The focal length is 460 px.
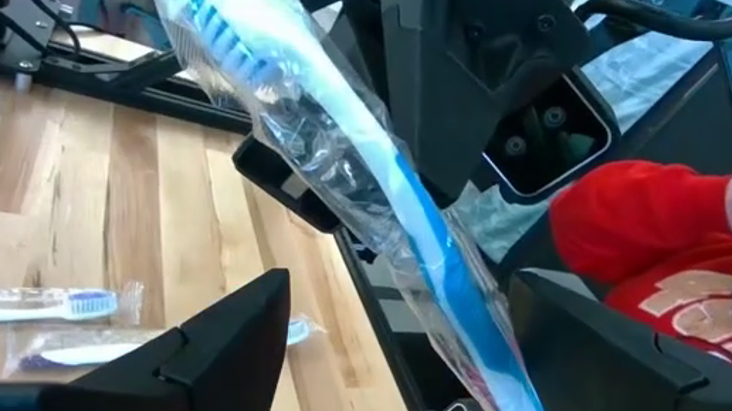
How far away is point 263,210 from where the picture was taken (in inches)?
18.93

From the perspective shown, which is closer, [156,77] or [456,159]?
[456,159]

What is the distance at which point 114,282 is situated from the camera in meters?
0.326

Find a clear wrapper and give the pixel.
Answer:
(326, 143)

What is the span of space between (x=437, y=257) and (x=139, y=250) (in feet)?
1.114

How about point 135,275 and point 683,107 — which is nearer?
point 135,275

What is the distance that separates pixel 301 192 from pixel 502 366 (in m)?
0.131

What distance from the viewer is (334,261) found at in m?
0.471

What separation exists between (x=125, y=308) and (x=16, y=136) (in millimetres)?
202

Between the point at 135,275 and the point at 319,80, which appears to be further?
the point at 135,275

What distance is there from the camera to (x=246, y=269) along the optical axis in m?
0.401

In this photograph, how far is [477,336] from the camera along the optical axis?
8.5 centimetres

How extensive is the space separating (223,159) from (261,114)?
1.488 feet

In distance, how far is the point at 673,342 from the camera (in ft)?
0.230

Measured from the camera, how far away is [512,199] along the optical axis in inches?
7.75

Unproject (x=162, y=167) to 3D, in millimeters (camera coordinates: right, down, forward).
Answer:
(-203, -37, 455)

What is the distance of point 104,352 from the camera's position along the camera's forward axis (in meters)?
0.283

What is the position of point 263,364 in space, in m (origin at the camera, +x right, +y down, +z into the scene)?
(-0.019, 0.030, 0.085)
